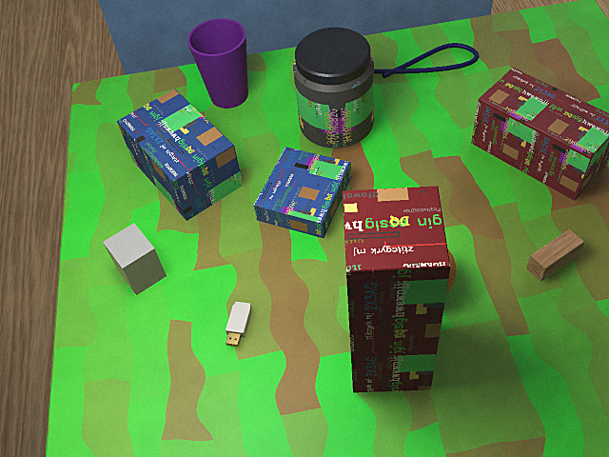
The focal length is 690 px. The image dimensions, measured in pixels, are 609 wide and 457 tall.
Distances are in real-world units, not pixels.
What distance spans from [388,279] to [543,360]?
240mm

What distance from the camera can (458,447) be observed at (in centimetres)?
59.3

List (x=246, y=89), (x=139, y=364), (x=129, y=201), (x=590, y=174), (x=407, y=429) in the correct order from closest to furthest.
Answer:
1. (x=407, y=429)
2. (x=139, y=364)
3. (x=590, y=174)
4. (x=129, y=201)
5. (x=246, y=89)

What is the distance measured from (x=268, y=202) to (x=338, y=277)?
110mm

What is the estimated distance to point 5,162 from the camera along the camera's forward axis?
2.164 meters

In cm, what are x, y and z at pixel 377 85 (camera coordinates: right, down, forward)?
(9.1, -18.0, 87.1)

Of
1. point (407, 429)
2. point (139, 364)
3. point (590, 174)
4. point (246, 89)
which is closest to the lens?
point (407, 429)

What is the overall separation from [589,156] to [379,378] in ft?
1.003

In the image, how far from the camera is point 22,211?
203.6 centimetres

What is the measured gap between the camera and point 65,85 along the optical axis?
236.3cm

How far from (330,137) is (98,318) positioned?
1.050 feet

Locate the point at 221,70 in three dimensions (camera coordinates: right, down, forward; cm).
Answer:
(-9.7, -18.4, 81.0)

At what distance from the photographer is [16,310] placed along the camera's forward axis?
183.0cm

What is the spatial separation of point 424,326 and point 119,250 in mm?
319

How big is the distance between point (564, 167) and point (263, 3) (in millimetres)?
748

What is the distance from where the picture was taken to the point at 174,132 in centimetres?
75.2

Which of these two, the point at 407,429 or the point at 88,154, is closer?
the point at 407,429

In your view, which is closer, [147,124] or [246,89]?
[147,124]

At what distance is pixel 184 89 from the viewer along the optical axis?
0.896m

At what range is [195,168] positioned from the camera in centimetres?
72.0

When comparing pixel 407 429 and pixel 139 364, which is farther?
pixel 139 364

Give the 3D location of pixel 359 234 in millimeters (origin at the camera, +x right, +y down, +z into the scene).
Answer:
(38, 4, 487)

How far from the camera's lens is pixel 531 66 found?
0.870 meters
